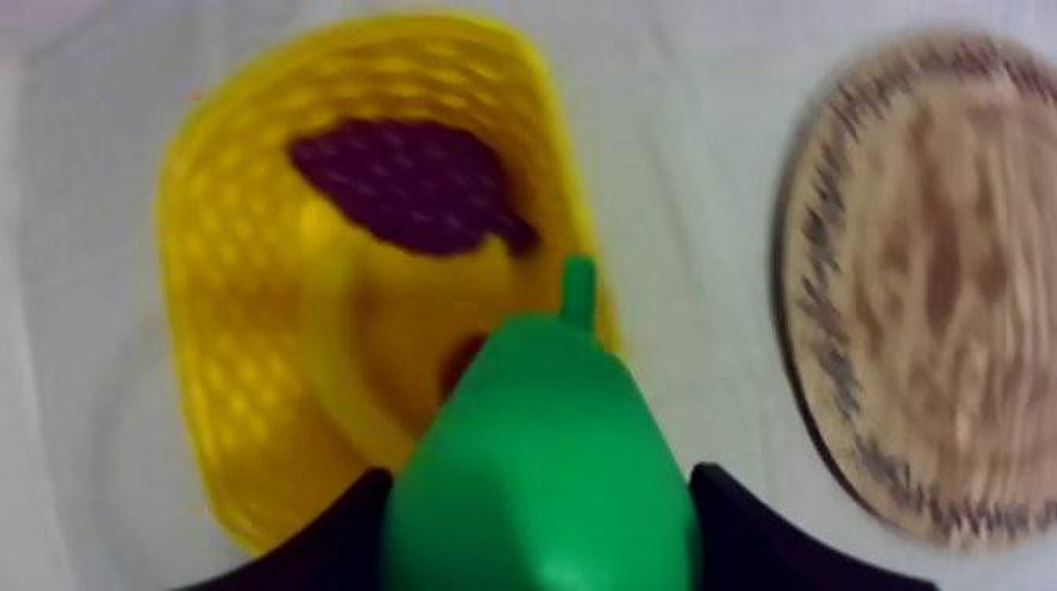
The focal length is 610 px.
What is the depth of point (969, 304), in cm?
29.6
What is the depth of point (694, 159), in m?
0.326
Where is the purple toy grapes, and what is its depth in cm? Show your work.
Pixel: (412, 186)
Endpoints: (412, 121), (412, 252)
Apparent size = 252 - 121 = 131 px
Actual size ≈ 7.0 cm
Depth = focal length × actual size / apparent size = 610 × 7.0 / 131 = 32.6 cm
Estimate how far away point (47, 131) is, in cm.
38.5
